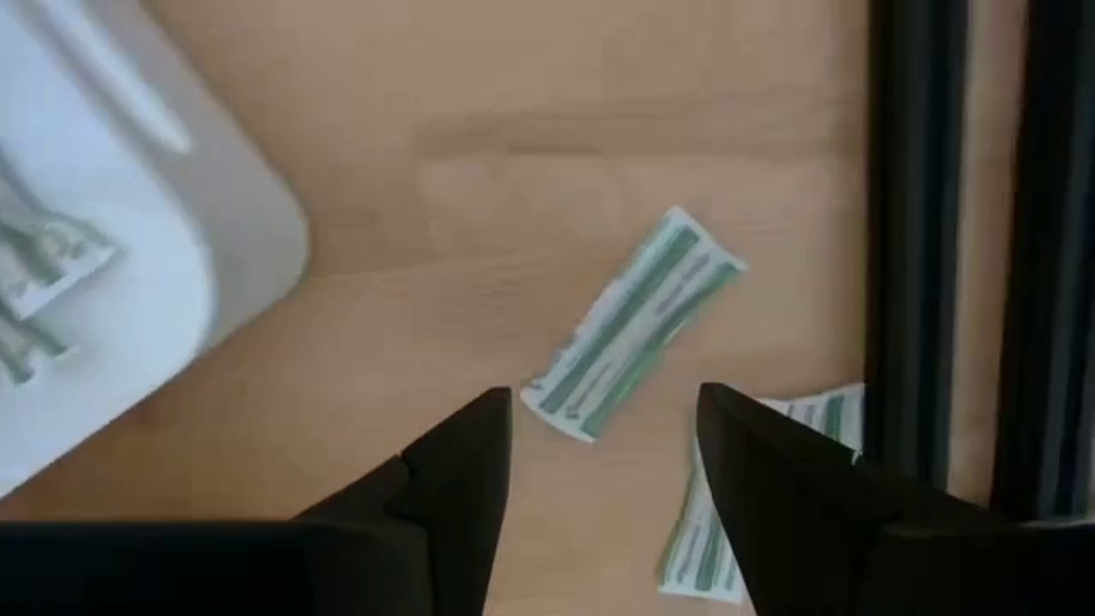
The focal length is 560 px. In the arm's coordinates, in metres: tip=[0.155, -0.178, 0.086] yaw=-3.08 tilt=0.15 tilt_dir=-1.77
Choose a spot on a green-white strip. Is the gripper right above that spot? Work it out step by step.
Green-white strip: at (633, 325)
Going straight down, the gripper lands at: (570, 309)
Gap right in the image ≈ 0.024 m
Gap up in the image ≈ -0.005 m
Image right, in the arm's axes = (cos(yaw), sin(yaw)) = (cos(-3.08), sin(-3.08)) = (-0.998, -0.062)
Image up, in the arm's axes = (-sin(yaw), cos(yaw)) = (0.062, -0.998)
Move = gap right × image right + gap up × image up = 0.024 × (-0.998, -0.062) + (-0.005) × (0.062, -0.998) = (-0.024, 0.004) m
New position = tip + move = (0.155, -0.178) + (-0.024, 0.004) = (0.131, -0.174) m
Length of the move = √((-0.024)² + 0.004²) = 0.024 m
Lined up (within 0.02 m)? 0.024 ≥ 0.02, so no
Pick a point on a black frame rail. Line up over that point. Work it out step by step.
Black frame rail: at (917, 223)
Going straight down, the gripper lands at: (570, 309)
Gap right in the image ≈ 0.115 m
Gap up in the image ≈ 0.031 m
Image right, in the arm's axes = (cos(yaw), sin(yaw)) = (cos(-3.08), sin(-3.08)) = (-0.998, -0.062)
Image up, in the arm's axes = (-sin(yaw), cos(yaw)) = (0.062, -0.998)
Move = gap right × image right + gap up × image up = 0.115 × (-0.998, -0.062) + 0.031 × (0.062, -0.998) = (-0.113, -0.038) m
New position = tip + move = (0.155, -0.178) + (-0.113, -0.038) = (0.042, -0.216) m
Length of the move = √((-0.113)² + (-0.038)²) = 0.119 m
Lined up to begin with (within 0.02 m)? 0.119 ≥ 0.02, so no
